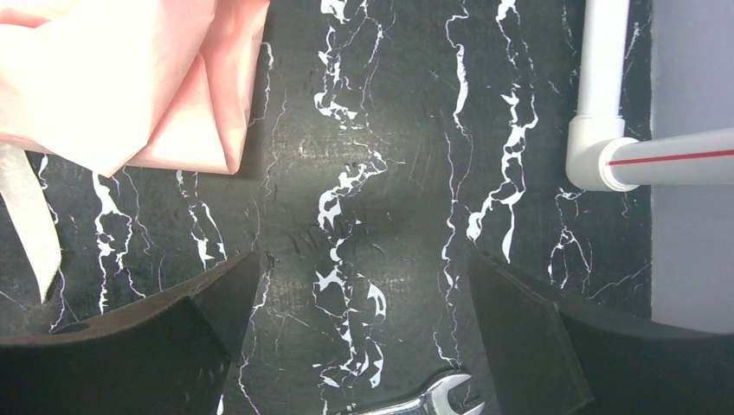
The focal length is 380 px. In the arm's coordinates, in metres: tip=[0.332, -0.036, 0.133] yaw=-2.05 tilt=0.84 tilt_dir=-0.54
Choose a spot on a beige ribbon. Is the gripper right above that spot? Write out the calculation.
Beige ribbon: pixel (22, 192)
Going straight down, the gripper lands at: (352, 231)
Gap right in the picture ≈ -0.220 m
Gap up in the picture ≈ 0.029 m
Picture right, in the arm's axes = (cos(yaw), sin(yaw)) = (cos(-2.05), sin(-2.05)) = (-0.461, -0.887)
Picture up, in the arm's axes = (-sin(yaw), cos(yaw)) = (0.887, -0.461)
Move = gap right × picture right + gap up × picture up = -0.220 × (-0.461, -0.887) + 0.029 × (0.887, -0.461) = (0.127, 0.182) m
Goal = tip + move = (0.332, -0.036) + (0.127, 0.182) = (0.459, 0.146) m
Length of the move = √(0.127² + 0.182²) = 0.222 m
Lined up (within 0.02 m)? 0.222 ≥ 0.02, so no
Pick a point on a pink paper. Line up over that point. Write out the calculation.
Pink paper: pixel (128, 71)
Going straight down, the gripper lands at: (352, 231)
Gap right in the picture ≈ -0.113 m
Gap up in the picture ≈ 0.087 m
Picture right, in the arm's axes = (cos(yaw), sin(yaw)) = (cos(-2.05), sin(-2.05)) = (-0.461, -0.887)
Picture up, in the arm's axes = (-sin(yaw), cos(yaw)) = (0.887, -0.461)
Move = gap right × picture right + gap up × picture up = -0.113 × (-0.461, -0.887) + 0.087 × (0.887, -0.461) = (0.129, 0.060) m
Goal = tip + move = (0.332, -0.036) + (0.129, 0.060) = (0.461, 0.024) m
Length of the move = √(0.129² + 0.060²) = 0.142 m
Lined up to begin with (within 0.02 m)? 0.142 ≥ 0.02, so no
